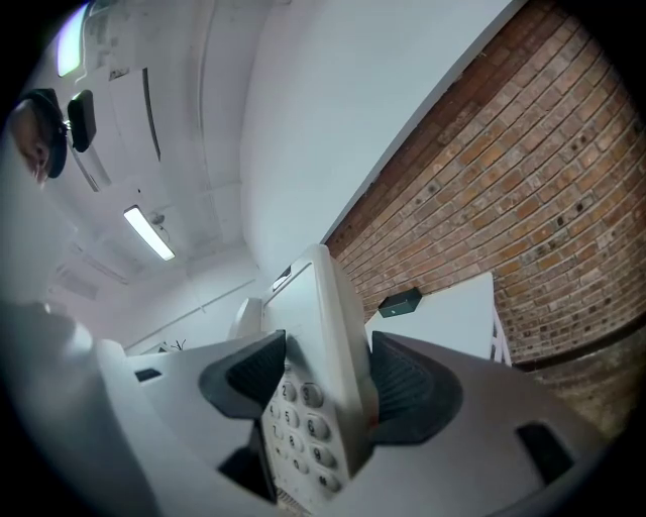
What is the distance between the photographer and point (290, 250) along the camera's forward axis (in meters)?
1.563

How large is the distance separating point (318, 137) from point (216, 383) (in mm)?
998

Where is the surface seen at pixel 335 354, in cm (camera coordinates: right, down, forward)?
(0.6, 4.9, 7.0)

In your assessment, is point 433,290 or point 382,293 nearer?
point 433,290

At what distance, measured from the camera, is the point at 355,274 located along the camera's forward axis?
1.222 metres

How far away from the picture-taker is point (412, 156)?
0.571m

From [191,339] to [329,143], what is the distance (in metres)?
3.356

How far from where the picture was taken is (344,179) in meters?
0.743

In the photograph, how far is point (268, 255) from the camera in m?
2.112

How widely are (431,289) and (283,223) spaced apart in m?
1.321

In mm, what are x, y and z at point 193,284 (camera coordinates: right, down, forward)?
(-2442, 478, 2309)

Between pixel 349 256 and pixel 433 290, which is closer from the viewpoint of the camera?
pixel 433 290

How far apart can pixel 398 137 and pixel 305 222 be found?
2.779 ft

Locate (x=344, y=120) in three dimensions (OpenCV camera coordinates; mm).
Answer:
(95, -653, 575)

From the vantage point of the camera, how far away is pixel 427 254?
2.368ft

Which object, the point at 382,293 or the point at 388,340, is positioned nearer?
the point at 388,340

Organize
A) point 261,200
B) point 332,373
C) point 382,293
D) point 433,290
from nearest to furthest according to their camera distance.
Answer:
point 332,373
point 433,290
point 382,293
point 261,200

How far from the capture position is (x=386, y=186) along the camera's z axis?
740mm

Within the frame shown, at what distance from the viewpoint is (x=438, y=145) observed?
18.45 inches

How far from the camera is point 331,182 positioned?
32.04 inches

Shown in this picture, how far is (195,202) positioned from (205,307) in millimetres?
1772

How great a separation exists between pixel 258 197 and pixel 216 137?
0.861 m

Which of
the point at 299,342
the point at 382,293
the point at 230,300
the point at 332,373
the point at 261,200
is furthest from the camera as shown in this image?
the point at 230,300
